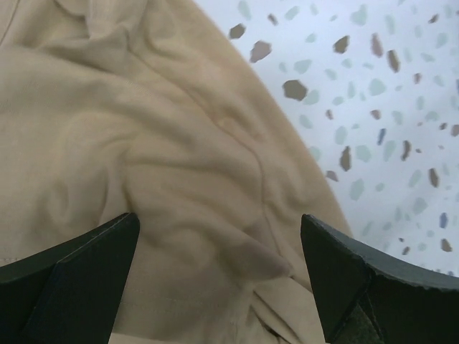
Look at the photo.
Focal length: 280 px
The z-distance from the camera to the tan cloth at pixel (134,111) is 15.1 centimeters.
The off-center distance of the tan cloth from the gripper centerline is 4.5 centimeters to the left.
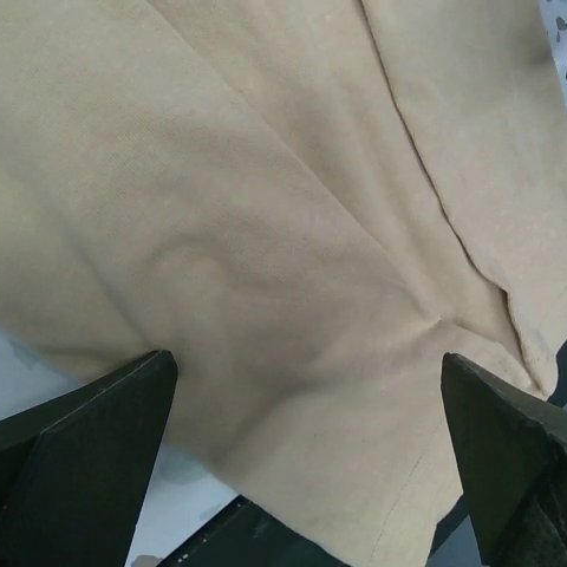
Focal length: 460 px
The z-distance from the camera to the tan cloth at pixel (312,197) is 15.9 centimeters.
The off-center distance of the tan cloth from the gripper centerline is 0.2 centimeters to the right.
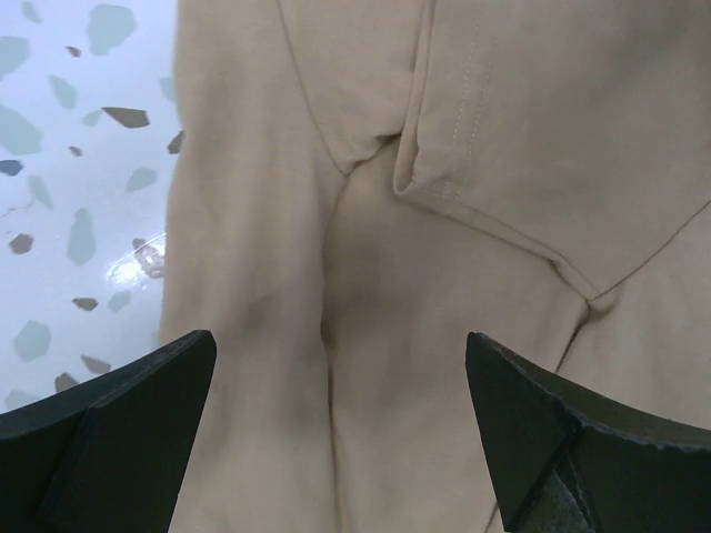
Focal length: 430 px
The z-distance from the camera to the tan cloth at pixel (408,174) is 16.6 centimeters.
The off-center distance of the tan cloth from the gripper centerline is 2.6 centimeters to the right.
